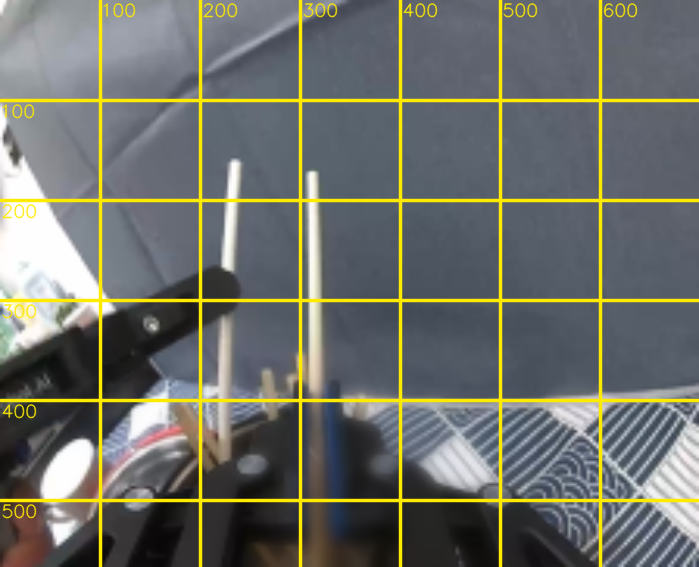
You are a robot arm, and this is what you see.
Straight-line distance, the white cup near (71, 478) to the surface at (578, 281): 51.6 cm.
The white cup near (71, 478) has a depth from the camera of 28.0 cm.
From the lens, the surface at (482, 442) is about 26.7 cm away.
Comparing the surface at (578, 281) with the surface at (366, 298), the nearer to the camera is the surface at (578, 281).
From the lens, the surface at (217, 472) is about 7.0 cm away.
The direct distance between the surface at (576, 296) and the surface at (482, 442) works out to 14.0 cm.
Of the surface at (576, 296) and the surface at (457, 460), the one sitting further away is the surface at (457, 460).
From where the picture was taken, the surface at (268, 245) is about 27.8 cm away.
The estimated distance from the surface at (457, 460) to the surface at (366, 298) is 15.2 cm.
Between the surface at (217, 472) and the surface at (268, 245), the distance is 22.3 cm.
